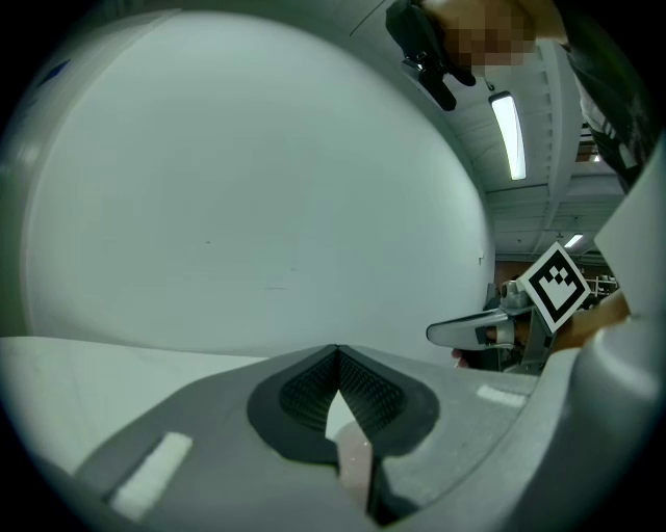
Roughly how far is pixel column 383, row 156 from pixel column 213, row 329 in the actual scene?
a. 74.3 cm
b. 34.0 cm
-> a
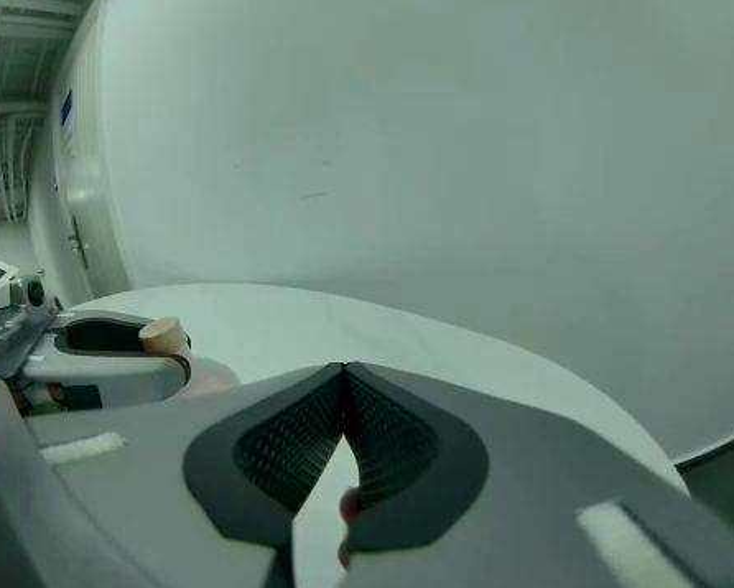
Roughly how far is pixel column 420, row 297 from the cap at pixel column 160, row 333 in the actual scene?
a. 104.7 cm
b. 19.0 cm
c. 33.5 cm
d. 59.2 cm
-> c
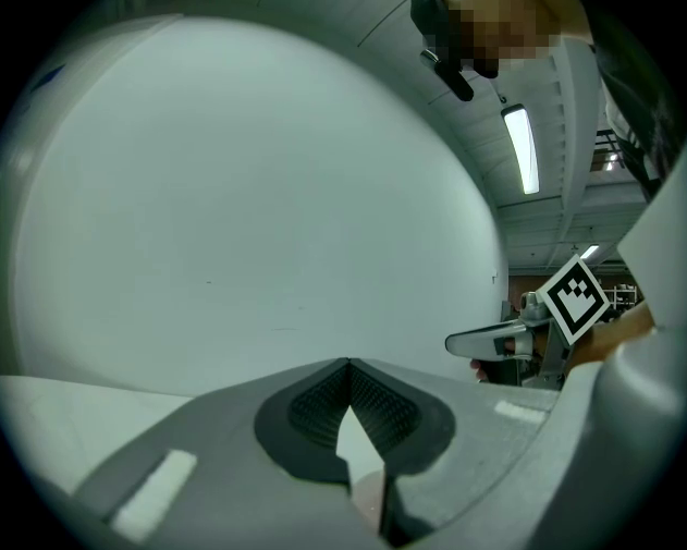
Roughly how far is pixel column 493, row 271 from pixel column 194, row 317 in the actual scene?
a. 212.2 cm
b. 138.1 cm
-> a
